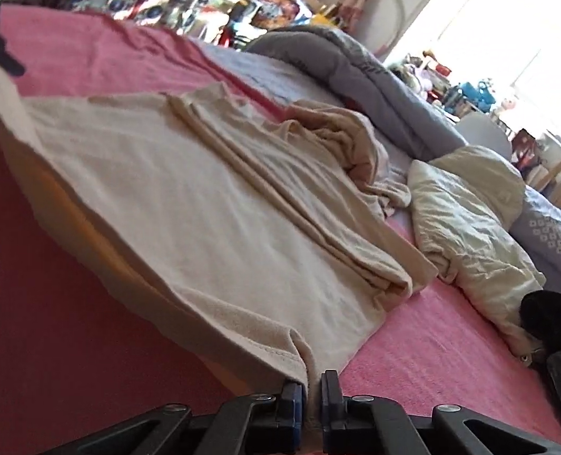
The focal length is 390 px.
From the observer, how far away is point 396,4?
235.1cm

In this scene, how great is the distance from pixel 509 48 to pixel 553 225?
2.436 m

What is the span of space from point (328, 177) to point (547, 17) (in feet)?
10.524

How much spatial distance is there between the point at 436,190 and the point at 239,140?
0.460 m

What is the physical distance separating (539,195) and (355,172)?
33.80 inches

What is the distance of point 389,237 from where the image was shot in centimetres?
49.4

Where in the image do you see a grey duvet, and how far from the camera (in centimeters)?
[357,78], 115.5 centimeters

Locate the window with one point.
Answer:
[542,30]

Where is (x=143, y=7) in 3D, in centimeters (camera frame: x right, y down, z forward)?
(-61.4, -99.3, 147.5)

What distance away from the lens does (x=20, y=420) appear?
14.3 cm

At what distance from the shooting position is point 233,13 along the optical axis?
1.876m

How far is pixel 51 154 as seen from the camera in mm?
280

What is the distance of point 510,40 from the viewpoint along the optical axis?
2559 mm

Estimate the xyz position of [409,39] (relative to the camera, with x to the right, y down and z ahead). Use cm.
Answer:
(88.3, -139.5, 252.6)

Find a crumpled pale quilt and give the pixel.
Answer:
(473, 219)

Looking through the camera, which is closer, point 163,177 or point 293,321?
point 293,321

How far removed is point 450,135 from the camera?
1.083m

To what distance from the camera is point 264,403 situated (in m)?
0.095

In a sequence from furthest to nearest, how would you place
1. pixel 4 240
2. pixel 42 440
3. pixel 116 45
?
pixel 116 45
pixel 4 240
pixel 42 440

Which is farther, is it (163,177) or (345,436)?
(163,177)
